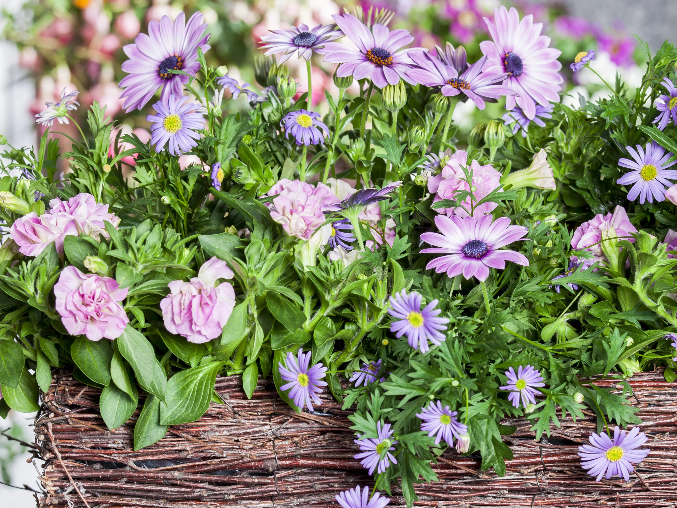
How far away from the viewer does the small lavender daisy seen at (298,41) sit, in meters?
I'd estimate 0.679 m.

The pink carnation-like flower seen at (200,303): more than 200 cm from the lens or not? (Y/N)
N

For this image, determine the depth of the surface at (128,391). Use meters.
It's 0.654 m away.

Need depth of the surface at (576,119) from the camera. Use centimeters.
Its depth is about 72.4 cm.

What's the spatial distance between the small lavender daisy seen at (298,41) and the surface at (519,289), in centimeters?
Approximately 19.7 cm.

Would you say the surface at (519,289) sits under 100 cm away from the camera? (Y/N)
Y

